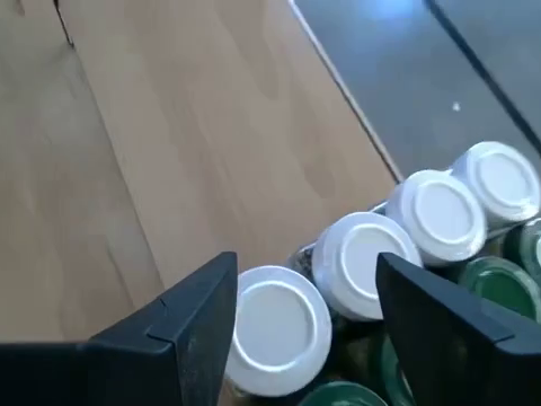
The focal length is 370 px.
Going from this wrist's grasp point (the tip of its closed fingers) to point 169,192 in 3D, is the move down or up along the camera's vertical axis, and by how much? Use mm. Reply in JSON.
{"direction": "up", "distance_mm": 26}

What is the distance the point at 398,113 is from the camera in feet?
4.92

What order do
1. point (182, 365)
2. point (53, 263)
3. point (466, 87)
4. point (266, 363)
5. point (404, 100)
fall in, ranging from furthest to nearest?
point (466, 87)
point (404, 100)
point (53, 263)
point (266, 363)
point (182, 365)

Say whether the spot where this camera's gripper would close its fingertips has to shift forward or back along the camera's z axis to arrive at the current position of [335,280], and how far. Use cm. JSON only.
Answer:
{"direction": "forward", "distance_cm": 3.2}

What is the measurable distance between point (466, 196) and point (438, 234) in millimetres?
27

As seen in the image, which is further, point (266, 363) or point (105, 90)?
point (105, 90)

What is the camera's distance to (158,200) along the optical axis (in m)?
0.25

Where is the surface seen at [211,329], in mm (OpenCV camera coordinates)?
(-12, 27, 77)

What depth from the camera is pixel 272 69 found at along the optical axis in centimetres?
31.8

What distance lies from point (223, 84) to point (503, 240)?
229mm

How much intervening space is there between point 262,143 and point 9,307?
209 mm

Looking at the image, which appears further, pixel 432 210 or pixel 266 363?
pixel 432 210

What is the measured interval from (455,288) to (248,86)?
0.26 meters

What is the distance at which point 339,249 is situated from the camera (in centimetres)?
14.7

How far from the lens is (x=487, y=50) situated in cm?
180.1

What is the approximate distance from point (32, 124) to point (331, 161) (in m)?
0.25

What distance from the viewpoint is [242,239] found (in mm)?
252

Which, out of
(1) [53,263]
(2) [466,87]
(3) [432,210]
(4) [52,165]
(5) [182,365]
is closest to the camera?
(5) [182,365]

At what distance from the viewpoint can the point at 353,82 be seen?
1.51 m

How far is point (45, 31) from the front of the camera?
0.34 m

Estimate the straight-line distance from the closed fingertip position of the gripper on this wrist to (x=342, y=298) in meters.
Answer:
0.04

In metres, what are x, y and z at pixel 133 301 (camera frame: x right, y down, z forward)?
(-0.099, 0.071, 0.263)

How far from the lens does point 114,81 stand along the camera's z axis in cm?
27.9

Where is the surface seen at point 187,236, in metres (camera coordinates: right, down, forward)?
(-0.055, 0.022, 0.245)

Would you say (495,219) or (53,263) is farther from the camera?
(53,263)

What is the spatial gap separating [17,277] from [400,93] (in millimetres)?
1575

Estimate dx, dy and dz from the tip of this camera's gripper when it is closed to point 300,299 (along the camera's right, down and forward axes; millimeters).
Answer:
(-1, 17, 26)
